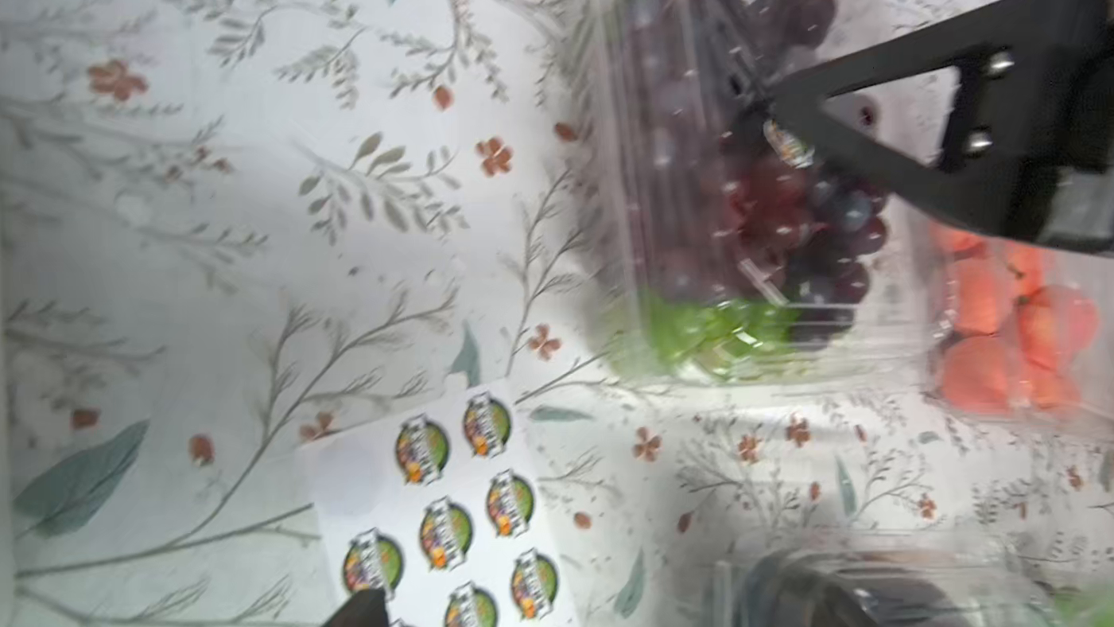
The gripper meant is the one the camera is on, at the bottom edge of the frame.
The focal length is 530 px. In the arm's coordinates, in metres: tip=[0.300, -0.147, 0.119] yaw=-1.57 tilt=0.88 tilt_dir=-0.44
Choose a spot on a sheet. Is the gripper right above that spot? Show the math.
Sheet: pixel (464, 567)
Going straight down, the gripper lands at: (469, 552)
Error right in the picture: about -0.001 m
Error up in the picture: about -0.005 m
Picture right, in the arm's axes = (cos(yaw), sin(yaw)) = (cos(-1.57), sin(-1.57)) = (0.001, -1.000)
Picture up, in the arm's axes = (-sin(yaw), cos(yaw)) = (1.000, 0.001)
Move = error right * picture right + error up * picture up = -0.001 * (0.001, -1.000) + (-0.005) * (1.000, 0.001) = (-0.005, 0.001) m
Target = tip + move = (0.300, -0.147) + (-0.005, 0.001) = (0.295, -0.146) m
Length of the move = sqrt((-0.005)^2 + 0.001^2) = 0.005 m
Lined up (within 0.02 m)? 0.005 < 0.02, so yes
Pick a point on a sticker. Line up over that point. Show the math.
Sticker: pixel (789, 142)
Going straight down, the gripper lands at: (469, 552)
Error right in the picture: about 0.088 m
Error up in the picture: about 0.134 m
Picture right, in the arm's axes = (cos(yaw), sin(yaw)) = (cos(-1.57), sin(-1.57)) = (0.001, -1.000)
Picture up, in the arm's axes = (-sin(yaw), cos(yaw)) = (1.000, 0.001)
Move = error right * picture right + error up * picture up = 0.088 * (0.001, -1.000) + 0.134 * (1.000, 0.001) = (0.134, -0.088) m
Target = tip + move = (0.300, -0.147) + (0.134, -0.088) = (0.434, -0.235) m
Length of the move = sqrt(0.134^2 + (-0.088)^2) = 0.160 m
Lined up before moving (within 0.02 m)? 0.160 >= 0.02, so no
